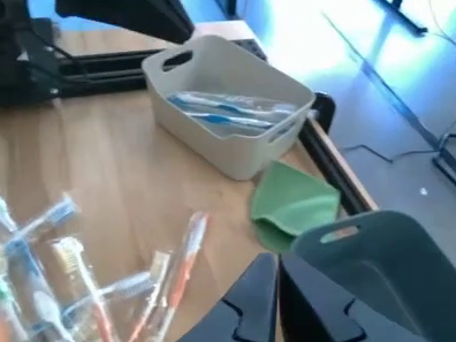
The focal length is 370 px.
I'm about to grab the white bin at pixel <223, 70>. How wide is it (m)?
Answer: approx. 0.215 metres
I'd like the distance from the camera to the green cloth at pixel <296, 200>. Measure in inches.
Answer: approx. 17.4 inches
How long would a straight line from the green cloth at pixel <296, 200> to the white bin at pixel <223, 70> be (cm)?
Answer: approx. 23.1 centimetres
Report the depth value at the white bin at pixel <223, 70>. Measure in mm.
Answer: approx. 538 millimetres
